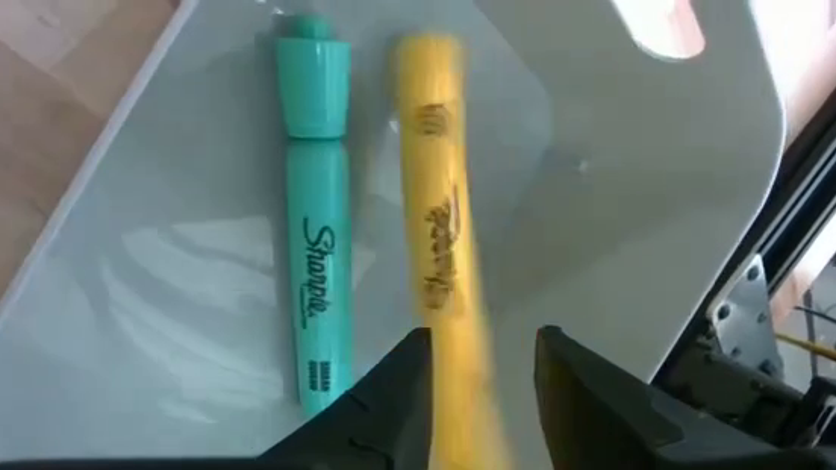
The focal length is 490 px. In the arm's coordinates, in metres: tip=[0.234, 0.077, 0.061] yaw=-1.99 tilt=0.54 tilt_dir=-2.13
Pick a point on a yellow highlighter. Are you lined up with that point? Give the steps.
Yellow highlighter: at (441, 249)
Where the gripper would land: (435, 302)
Gap right in the picture ≈ 0.006 m
Gap up in the picture ≈ 0.011 m
Picture right, in the arm's axes = (cos(yaw), sin(yaw)) = (cos(-1.99), sin(-1.99)) = (-0.407, -0.913)
Picture up, in the arm's axes = (-sin(yaw), cos(yaw)) = (0.913, -0.407)
Move = gap right * picture right + gap up * picture up = 0.006 * (-0.407, -0.913) + 0.011 * (0.913, -0.407) = (0.008, -0.010) m
New position = tip + move = (0.234, 0.077) + (0.008, -0.010) = (0.242, 0.067) m
Distance to move = sqrt(0.008^2 + (-0.010)^2) = 0.013 m
Lined up (within 0.02 m)? 0.013 < 0.02, so yes
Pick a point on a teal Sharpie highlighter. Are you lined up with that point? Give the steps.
Teal Sharpie highlighter: at (312, 213)
Where the gripper would land: (435, 302)
Gap right in the picture ≈ -0.020 m
Gap up in the picture ≈ 0.018 m
Picture right, in the arm's axes = (cos(yaw), sin(yaw)) = (cos(-1.99), sin(-1.99)) = (-0.407, -0.913)
Picture up, in the arm's axes = (-sin(yaw), cos(yaw)) = (0.913, -0.407)
Move = gap right * picture right + gap up * picture up = -0.020 * (-0.407, -0.913) + 0.018 * (0.913, -0.407) = (0.025, 0.011) m
New position = tip + move = (0.234, 0.077) + (0.025, 0.011) = (0.259, 0.088) m
Distance to move = sqrt(0.025^2 + 0.011^2) = 0.027 m
Lined up (within 0.02 m)? 0.027 >= 0.02, so no
